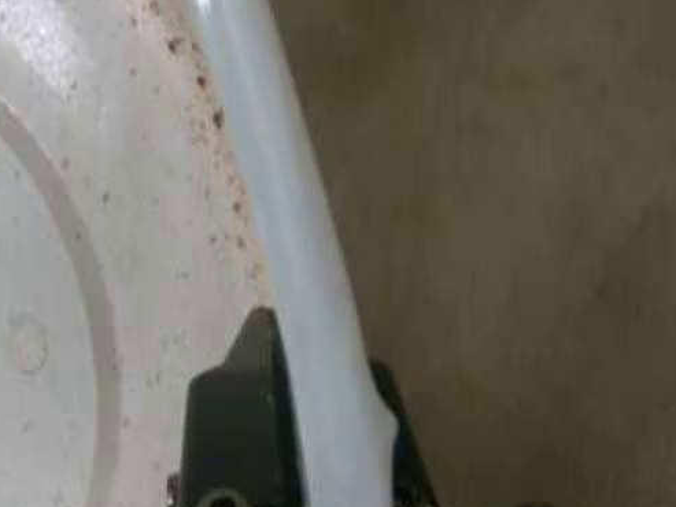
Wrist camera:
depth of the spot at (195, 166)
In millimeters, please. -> Roughly 158 mm
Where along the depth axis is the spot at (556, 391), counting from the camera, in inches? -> Roughly 34.6 in
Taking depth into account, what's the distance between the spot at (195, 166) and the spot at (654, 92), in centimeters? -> Roughly 76.0 cm
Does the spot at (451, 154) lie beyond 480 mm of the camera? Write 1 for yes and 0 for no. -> 1
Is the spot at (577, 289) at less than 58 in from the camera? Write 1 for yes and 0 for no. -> 1
